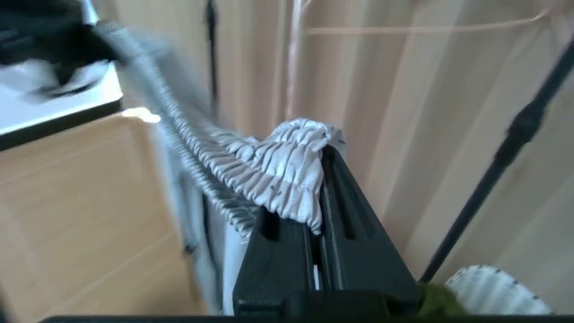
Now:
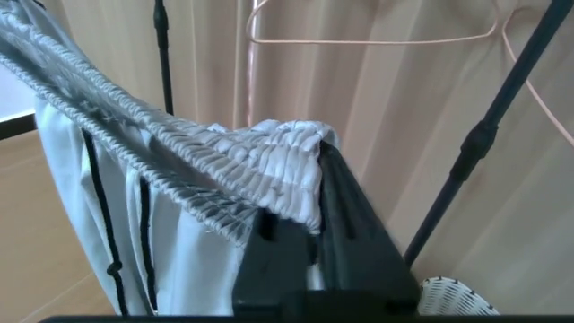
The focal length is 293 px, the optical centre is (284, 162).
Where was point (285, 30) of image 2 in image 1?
[326, 22]
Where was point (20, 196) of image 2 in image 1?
[79, 182]
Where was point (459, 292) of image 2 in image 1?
[501, 281]
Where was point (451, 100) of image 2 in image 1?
[496, 87]
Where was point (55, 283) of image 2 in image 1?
[111, 261]
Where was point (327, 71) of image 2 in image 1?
[367, 61]
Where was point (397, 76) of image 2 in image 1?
[439, 64]
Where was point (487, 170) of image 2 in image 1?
[533, 159]
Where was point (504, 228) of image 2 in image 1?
[552, 218]
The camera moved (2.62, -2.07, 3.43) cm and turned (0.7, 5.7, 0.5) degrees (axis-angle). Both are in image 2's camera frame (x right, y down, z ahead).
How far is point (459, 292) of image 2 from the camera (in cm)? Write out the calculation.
Match in image 1: (501, 281)
Lens distortion: small
With the camera's turn undone = (501, 281) rotated by (-0.7, -5.7, -0.5) degrees = (461, 276)
Disparity in y = 276 − 292 = -16 px
Pixels from centre = 276 − 162 = 114 px
Depth = (focal length × move down − pixels from centre × move ahead) ÷ disparity = (293 × (-2.07) − 114 × 3.43) ÷ (-16) = (-606.51 − 391.02) ÷ (-16) = -997.53 ÷ (-16) = 62.3 cm
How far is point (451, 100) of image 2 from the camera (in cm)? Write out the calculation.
Match in image 1: (496, 87)
Lens distortion: small
With the camera's turn undone = (496, 87) rotated by (-0.7, -5.7, -0.5) degrees = (453, 94)
Disparity in y = 94 − 100 = -6 px, too small to triangulate
Estimated depth ≈ 56.9 cm
